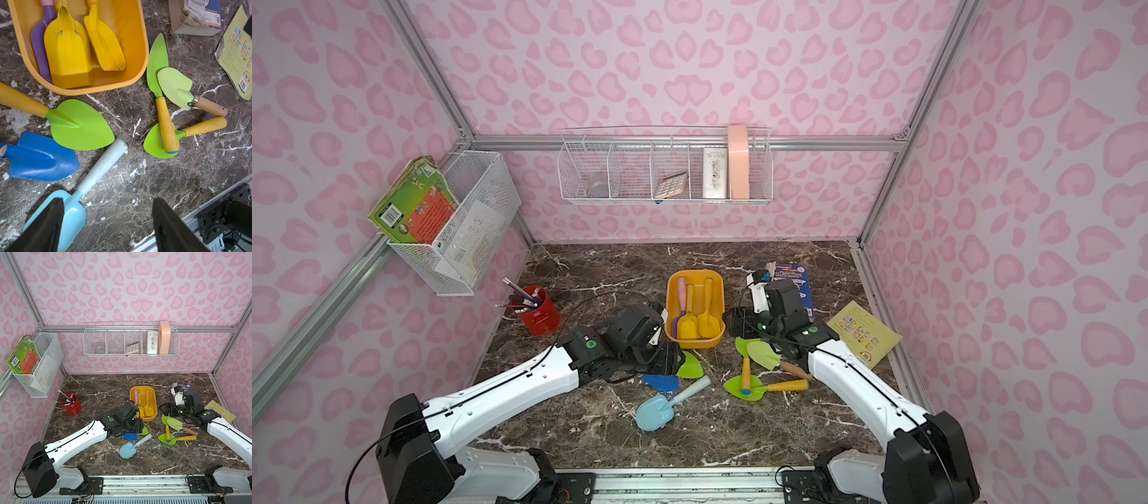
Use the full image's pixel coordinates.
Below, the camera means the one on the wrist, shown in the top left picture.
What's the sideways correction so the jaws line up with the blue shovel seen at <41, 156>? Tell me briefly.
0.098 m left, approximately.
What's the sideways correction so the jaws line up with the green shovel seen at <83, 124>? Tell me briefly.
0.041 m left, approximately.
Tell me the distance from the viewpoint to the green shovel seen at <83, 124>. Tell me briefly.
0.232 m from the camera.
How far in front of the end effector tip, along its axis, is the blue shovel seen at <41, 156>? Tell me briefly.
The blue shovel seen at <41, 156> is 0.104 m ahead.
